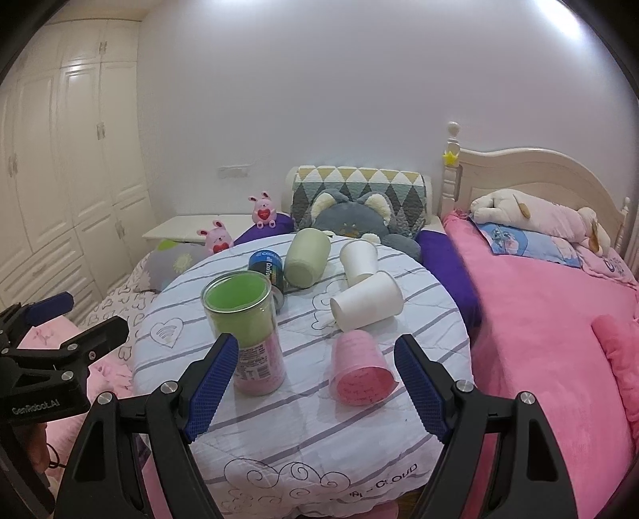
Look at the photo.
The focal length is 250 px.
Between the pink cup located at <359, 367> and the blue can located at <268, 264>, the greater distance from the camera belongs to the blue can.
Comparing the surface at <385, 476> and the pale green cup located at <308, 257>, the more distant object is the pale green cup located at <308, 257>.
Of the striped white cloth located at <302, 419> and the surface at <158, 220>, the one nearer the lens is the striped white cloth located at <302, 419>.
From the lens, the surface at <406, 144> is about 107.7 cm away.
